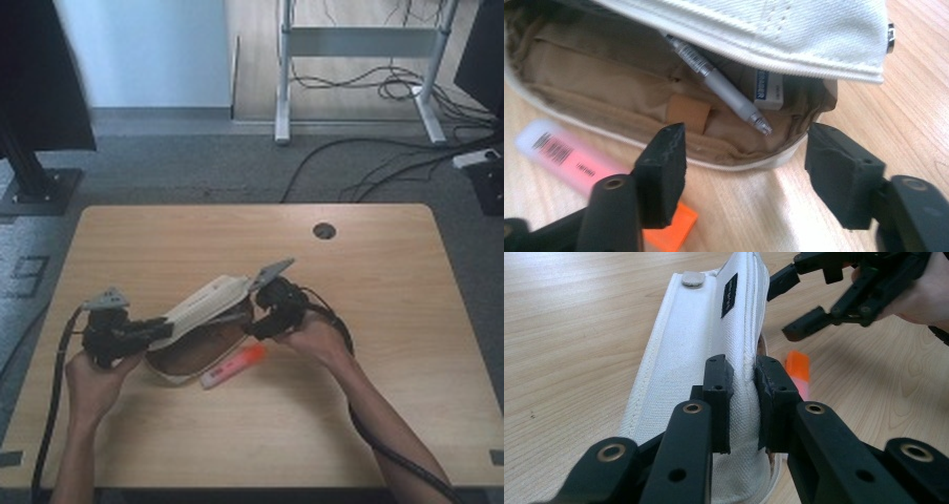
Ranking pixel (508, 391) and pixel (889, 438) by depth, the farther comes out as pixel (889, 438).
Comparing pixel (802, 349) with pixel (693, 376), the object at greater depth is pixel (802, 349).
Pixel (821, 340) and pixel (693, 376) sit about 20.2cm from each other.
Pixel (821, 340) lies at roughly 30.9cm from the camera.
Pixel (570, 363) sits 18.5cm from the camera.
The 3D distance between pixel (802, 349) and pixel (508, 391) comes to 28.3cm.
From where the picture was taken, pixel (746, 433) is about 9.9cm away.
